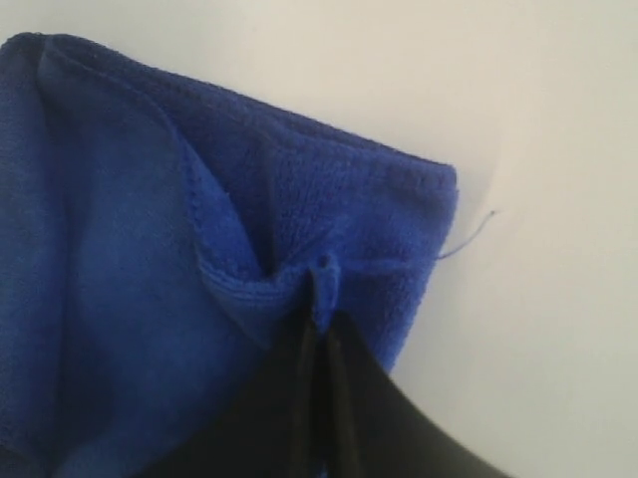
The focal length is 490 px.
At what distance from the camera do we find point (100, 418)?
0.495 feet

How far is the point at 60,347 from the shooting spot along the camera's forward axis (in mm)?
158

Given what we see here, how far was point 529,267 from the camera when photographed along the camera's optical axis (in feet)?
0.410

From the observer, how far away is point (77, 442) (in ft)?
0.499

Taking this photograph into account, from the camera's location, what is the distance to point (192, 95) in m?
0.155

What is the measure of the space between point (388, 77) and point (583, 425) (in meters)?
0.103

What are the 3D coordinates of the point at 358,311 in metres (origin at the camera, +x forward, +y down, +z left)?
(0.127, 0.024, -0.011)

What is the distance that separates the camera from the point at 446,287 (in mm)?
132

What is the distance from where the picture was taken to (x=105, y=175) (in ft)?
0.538

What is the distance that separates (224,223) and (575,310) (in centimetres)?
9.5

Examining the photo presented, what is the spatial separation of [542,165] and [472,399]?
63 mm

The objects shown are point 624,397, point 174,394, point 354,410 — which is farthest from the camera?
point 174,394

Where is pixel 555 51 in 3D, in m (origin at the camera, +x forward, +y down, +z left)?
(0.127, -0.043, -0.061)

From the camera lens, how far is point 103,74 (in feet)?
0.533

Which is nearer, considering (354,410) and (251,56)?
(354,410)

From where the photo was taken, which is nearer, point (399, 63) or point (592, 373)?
point (592, 373)

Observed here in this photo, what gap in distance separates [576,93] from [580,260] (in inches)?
1.65
